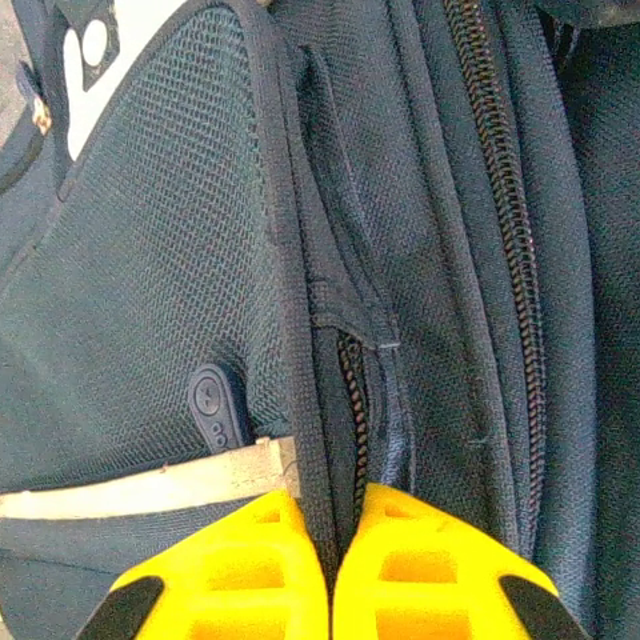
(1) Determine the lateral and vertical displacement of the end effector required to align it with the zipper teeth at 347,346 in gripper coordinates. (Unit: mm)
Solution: Right by 3 millimeters, up by 29 millimeters
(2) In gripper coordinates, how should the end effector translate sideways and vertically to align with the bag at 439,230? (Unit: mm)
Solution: Right by 22 millimeters, up by 44 millimeters
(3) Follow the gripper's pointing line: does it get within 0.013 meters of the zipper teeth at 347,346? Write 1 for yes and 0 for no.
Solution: 0
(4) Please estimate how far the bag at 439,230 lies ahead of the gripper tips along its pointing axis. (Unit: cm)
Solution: 3.2 centimeters
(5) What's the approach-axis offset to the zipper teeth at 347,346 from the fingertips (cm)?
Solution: 1.1 centimeters
